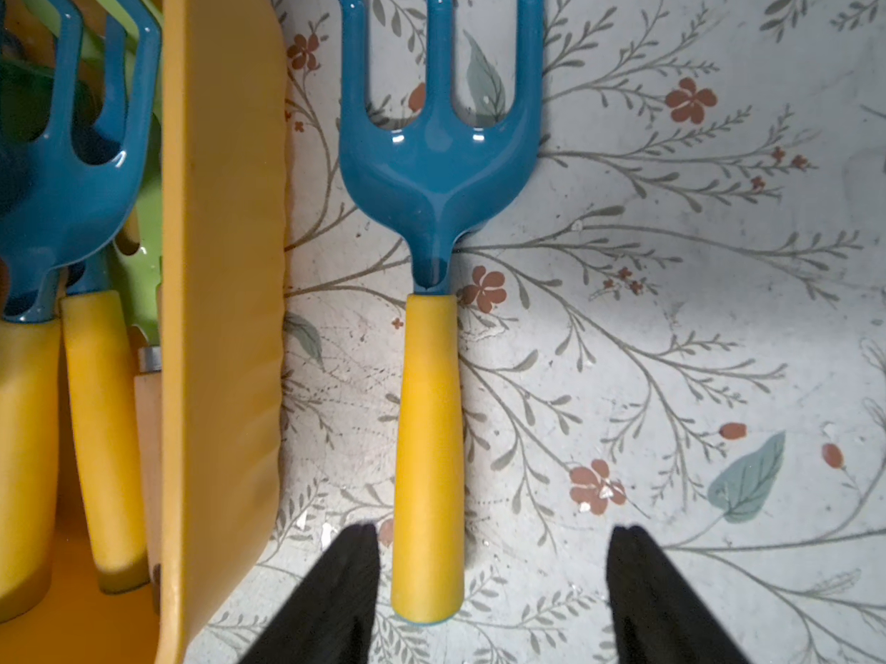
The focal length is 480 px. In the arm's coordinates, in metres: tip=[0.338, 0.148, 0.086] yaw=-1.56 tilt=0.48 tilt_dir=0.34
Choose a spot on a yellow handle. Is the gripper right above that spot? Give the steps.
Yellow handle: pixel (430, 468)
Where the gripper would land: (539, 425)
Gap right in the image ≈ -0.035 m
Gap up in the image ≈ -0.010 m
Image right, in the arm's axes = (cos(yaw), sin(yaw)) = (cos(-1.56), sin(-1.56)) = (0.011, -1.000)
Image up, in the arm's axes = (-sin(yaw), cos(yaw)) = (1.000, 0.011)
Move = gap right × image right + gap up × image up = -0.035 × (0.011, -1.000) + (-0.010) × (1.000, 0.011) = (-0.010, 0.035) m
New position = tip + move = (0.338, 0.148) + (-0.010, 0.035) = (0.328, 0.183) m
Length of the move = √((-0.010)² + 0.035²) = 0.036 m
Lined up (within 0.02 m)? 0.036 ≥ 0.02, so no
